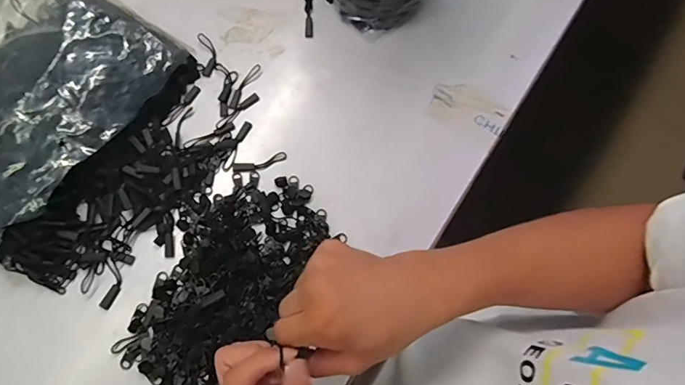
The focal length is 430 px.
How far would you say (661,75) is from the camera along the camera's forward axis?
5.303 ft

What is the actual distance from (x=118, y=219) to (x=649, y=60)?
180.6 cm

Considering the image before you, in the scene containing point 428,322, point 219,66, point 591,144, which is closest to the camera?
point 428,322

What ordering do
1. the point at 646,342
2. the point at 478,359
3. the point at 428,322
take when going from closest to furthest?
1. the point at 646,342
2. the point at 428,322
3. the point at 478,359

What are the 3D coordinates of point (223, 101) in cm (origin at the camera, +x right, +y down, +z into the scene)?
(-13.7, -10.4, 46.8)

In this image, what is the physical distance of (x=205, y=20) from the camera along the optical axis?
0.494 meters

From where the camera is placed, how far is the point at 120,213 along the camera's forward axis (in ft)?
1.345

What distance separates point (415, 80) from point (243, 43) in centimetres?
21.0

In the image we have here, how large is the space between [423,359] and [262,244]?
7.07 inches

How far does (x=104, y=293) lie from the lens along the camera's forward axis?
1.292 feet

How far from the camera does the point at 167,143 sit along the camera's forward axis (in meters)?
0.433

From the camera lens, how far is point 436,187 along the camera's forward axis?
19.46 inches

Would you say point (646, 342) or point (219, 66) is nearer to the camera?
point (646, 342)

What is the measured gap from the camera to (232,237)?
16.54 inches

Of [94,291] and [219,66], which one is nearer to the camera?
[94,291]

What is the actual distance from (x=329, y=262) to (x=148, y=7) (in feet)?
1.339

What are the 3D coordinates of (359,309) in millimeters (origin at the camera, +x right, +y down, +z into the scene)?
(9, 73, 279)

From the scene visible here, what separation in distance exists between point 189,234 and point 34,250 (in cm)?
14.6

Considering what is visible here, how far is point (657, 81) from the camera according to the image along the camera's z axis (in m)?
1.625

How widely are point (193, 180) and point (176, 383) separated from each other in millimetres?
192

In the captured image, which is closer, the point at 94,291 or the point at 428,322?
the point at 428,322

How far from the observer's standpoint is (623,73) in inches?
64.86

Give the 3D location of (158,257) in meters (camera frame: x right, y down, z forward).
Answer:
(-0.186, 0.065, 0.411)
